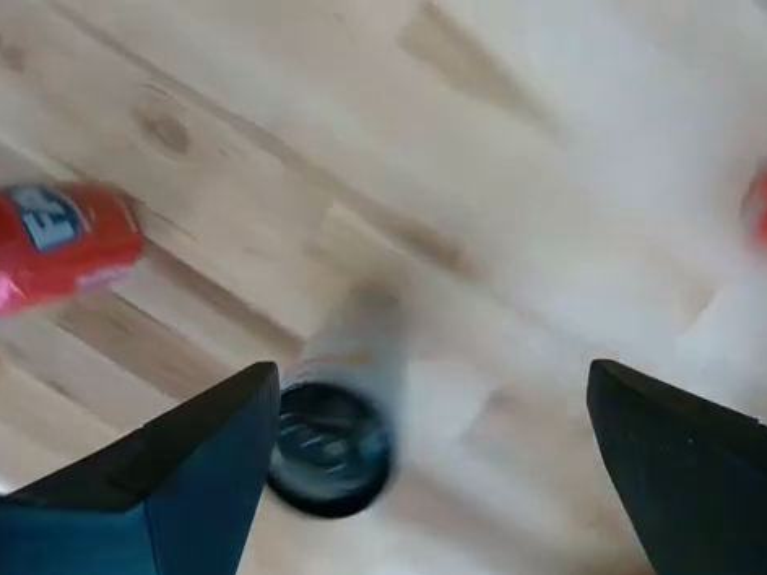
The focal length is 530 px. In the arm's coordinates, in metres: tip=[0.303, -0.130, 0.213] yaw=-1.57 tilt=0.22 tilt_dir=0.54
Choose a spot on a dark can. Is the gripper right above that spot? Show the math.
Dark can: pixel (338, 429)
Going straight down, the gripper lands at: (448, 270)
Gap right in the picture ≈ -0.039 m
Gap up in the picture ≈ -0.045 m
Picture right, in the arm's axes = (cos(yaw), sin(yaw)) = (cos(-1.57), sin(-1.57)) = (0.001, -1.000)
Picture up, in the arm's axes = (-sin(yaw), cos(yaw)) = (1.000, 0.001)
Move = gap right · picture right + gap up · picture up = -0.039 · (0.001, -1.000) + (-0.045) · (1.000, 0.001) = (-0.045, 0.039) m
New position = tip + move = (0.303, -0.130) + (-0.045, 0.039) = (0.258, -0.091) m
Distance to move = √((-0.045)² + 0.039²) = 0.060 m
Lined up (within 0.02 m)? 0.060 ≥ 0.02, so no
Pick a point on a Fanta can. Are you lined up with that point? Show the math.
Fanta can: pixel (4, 250)
Going straight down, the gripper lands at: (448, 270)
Gap right in the picture ≈ -0.190 m
Gap up in the picture ≈ 0.021 m
Picture right, in the arm's axes = (cos(yaw), sin(yaw)) = (cos(-1.57), sin(-1.57)) = (0.001, -1.000)
Picture up, in the arm's axes = (-sin(yaw), cos(yaw)) = (1.000, 0.001)
Move = gap right · picture right + gap up · picture up = -0.190 · (0.001, -1.000) + 0.021 · (1.000, 0.001) = (0.021, 0.190) m
New position = tip + move = (0.303, -0.130) + (0.021, 0.190) = (0.324, 0.060) m
Distance to move = √(0.021² + 0.190²) = 0.191 m
Lined up (within 0.02 m)? 0.191 ≥ 0.02, so no
